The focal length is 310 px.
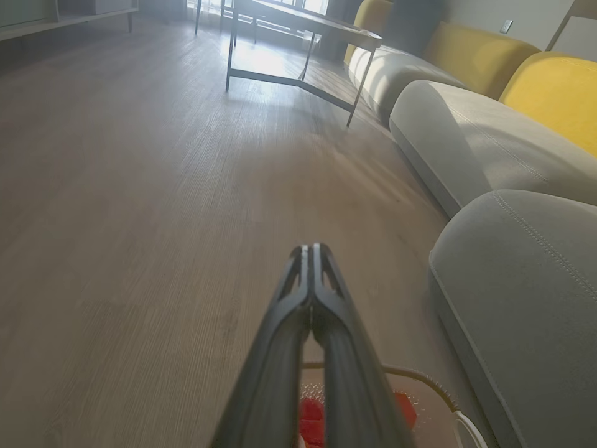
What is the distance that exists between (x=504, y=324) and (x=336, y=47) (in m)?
3.14

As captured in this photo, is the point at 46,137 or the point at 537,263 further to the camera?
the point at 46,137

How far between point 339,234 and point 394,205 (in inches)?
12.83

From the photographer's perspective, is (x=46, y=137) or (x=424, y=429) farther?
(x=46, y=137)

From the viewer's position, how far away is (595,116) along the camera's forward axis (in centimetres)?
108.7

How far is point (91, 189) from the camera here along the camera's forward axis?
0.85 m

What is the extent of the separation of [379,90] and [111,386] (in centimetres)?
190.2

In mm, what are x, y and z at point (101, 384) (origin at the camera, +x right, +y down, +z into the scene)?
(-313, 255, 500)

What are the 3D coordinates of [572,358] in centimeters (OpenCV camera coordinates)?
(38.1, 18.8, 39.3)

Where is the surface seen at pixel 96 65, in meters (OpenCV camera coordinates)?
(-1.024, -0.809, 1.553)

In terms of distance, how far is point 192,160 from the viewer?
1.06 metres

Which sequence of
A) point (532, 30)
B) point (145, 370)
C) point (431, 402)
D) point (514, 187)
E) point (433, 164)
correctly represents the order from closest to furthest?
point (431, 402)
point (145, 370)
point (514, 187)
point (433, 164)
point (532, 30)

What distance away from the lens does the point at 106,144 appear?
40.55 inches

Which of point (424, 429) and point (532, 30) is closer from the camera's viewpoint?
point (424, 429)

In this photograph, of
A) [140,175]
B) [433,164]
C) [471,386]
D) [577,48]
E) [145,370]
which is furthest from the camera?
[577,48]

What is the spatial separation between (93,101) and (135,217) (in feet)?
2.51

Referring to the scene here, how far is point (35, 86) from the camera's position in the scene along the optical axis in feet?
4.09

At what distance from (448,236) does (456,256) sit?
0.179 ft

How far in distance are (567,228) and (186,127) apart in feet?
4.09

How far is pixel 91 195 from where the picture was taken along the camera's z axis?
0.83 meters

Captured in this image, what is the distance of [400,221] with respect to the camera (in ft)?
3.41

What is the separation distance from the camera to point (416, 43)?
8.278ft

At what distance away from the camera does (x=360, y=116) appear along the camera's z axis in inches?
71.82
